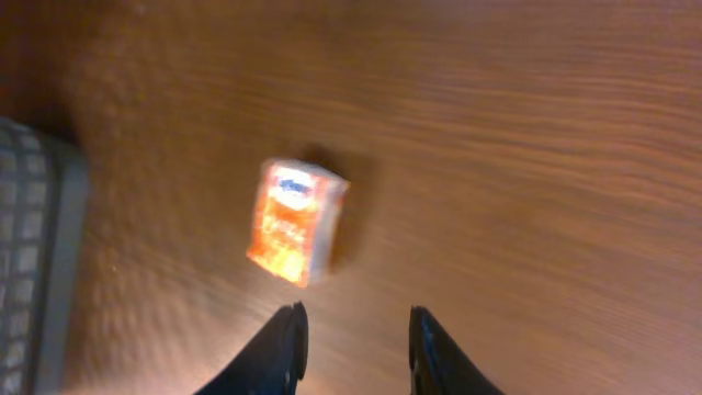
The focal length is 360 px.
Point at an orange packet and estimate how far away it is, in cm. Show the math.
Position in the image: (301, 188)
Edges: (280, 277), (308, 164)
Span in the image = √((308 − 280)² + (277 − 164)²) = 116 px
Actual span ≈ 7.7 cm
Distance from the camera = focal length × actual span / span in the image = 360 × 7.7 / 116 = 23.9 cm
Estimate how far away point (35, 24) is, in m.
0.445
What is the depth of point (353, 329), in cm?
24.2
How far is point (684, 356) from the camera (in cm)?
16.2
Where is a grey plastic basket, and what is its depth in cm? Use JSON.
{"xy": [42, 164], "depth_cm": 34.7}
